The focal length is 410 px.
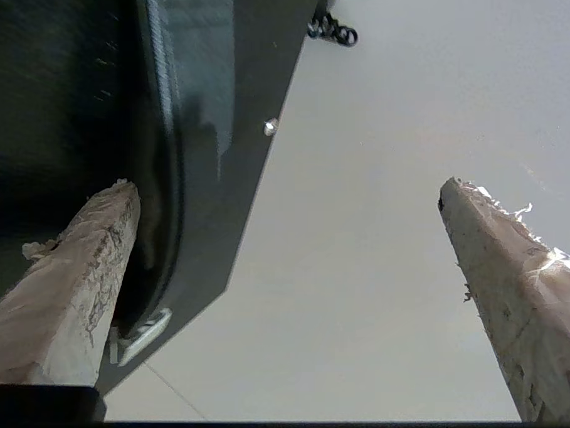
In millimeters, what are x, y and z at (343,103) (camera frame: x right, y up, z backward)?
(53, 103, -382)

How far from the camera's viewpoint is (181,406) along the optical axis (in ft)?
1.38

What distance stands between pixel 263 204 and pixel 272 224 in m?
0.02

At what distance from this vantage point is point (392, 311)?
0.37 m

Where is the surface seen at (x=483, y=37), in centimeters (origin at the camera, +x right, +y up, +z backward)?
(15.9, 14.2, -33.7)

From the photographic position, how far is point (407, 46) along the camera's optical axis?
363 millimetres

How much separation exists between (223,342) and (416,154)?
0.26 metres

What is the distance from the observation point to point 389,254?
0.37 metres

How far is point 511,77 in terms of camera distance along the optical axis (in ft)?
1.07

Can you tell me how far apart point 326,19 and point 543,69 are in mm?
185

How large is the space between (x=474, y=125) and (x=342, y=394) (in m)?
0.26

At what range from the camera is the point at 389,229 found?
1.203 feet

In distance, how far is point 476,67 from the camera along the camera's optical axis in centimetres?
33.7

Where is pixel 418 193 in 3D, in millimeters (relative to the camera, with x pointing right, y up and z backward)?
(115, 18, -358)

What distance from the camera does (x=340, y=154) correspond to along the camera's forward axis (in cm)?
37.9

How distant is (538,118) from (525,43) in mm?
59

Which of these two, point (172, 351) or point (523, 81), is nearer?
point (523, 81)

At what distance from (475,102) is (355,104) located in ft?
0.32

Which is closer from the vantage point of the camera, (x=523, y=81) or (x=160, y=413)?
(x=523, y=81)

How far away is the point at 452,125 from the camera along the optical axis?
341 mm
